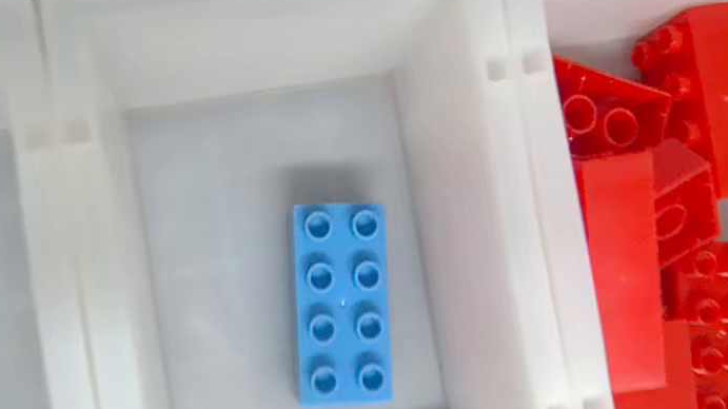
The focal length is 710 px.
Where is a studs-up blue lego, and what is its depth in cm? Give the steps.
Position in the image: (342, 234)
Opposite edges: (296, 305), (385, 302)
Apparent span = sqrt((385 - 296)^2 + (305 - 302)^2) = 89 px
Physical span: about 3.0 cm
Distance from the camera = focal length * physical span / apparent span = 710 * 3.0 / 89 = 23.9 cm
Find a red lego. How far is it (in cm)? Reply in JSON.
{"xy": [686, 58], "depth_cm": 25.1}
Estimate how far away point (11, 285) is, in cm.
24.6
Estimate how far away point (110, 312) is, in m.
0.174
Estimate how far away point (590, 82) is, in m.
0.253
